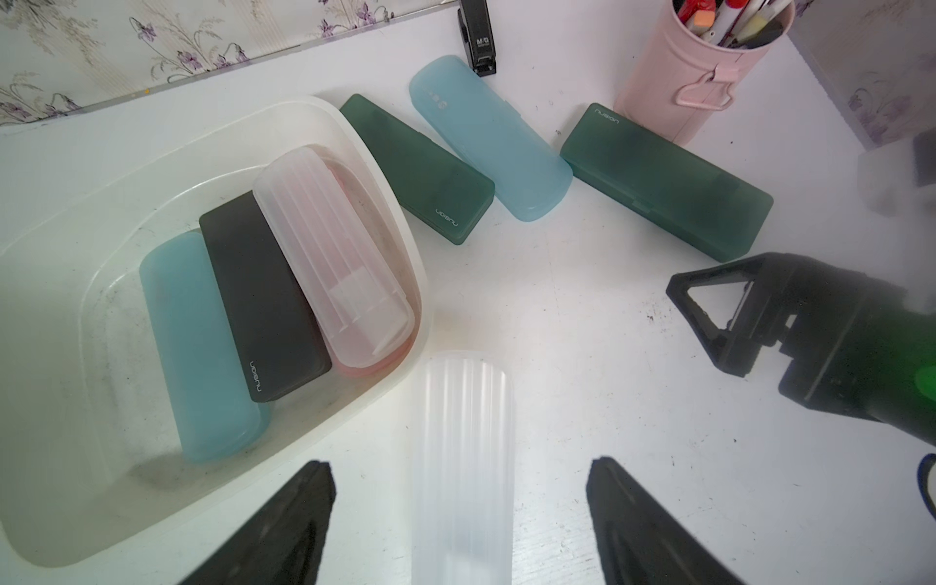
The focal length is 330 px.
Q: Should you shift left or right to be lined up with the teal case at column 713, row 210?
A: My answer: right.
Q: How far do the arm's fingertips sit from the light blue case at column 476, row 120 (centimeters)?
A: 34.2 centimeters away.
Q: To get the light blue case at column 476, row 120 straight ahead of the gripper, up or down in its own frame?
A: The gripper should go up.
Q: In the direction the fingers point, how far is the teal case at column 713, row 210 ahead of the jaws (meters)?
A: About 0.245 meters along the axis.
